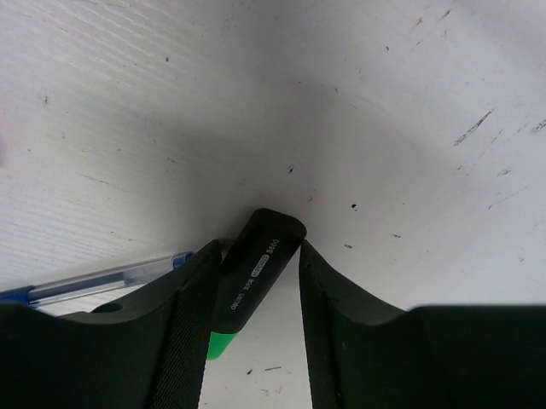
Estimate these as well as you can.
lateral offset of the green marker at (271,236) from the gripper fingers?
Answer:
Right by 0.6 cm
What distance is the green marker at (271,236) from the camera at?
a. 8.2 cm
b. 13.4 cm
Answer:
b. 13.4 cm
